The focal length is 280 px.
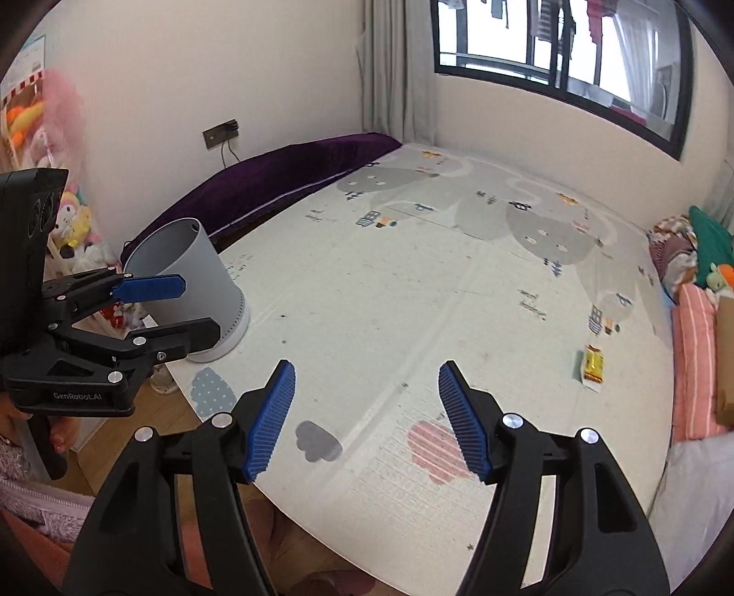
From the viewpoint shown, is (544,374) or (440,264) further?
(440,264)

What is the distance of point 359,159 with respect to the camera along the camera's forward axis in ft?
4.42

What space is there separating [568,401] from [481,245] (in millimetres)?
548

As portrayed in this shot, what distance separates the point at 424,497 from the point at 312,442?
0.24m

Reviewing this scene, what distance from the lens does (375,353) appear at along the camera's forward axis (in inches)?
24.67

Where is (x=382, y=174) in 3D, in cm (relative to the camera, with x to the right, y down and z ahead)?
(7.6, -57.4, 126.0)

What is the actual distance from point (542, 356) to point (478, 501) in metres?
0.37

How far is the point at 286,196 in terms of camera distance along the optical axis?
3.737ft

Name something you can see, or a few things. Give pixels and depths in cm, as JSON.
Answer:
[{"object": "grey bin", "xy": [192, 284], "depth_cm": 49.4}, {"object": "purple velvet cushion", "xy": [292, 179], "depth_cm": 113.6}]

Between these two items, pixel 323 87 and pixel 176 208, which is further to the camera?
pixel 323 87

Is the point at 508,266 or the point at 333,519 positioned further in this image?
the point at 508,266

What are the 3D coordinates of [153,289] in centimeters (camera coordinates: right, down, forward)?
(-16.0, -0.5, 16.8)

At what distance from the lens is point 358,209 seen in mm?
1031

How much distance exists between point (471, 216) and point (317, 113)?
1.06 meters

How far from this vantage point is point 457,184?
1.16 meters

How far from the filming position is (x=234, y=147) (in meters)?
1.09

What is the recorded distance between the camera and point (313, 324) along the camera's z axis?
69.1 centimetres

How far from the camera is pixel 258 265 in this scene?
862 mm
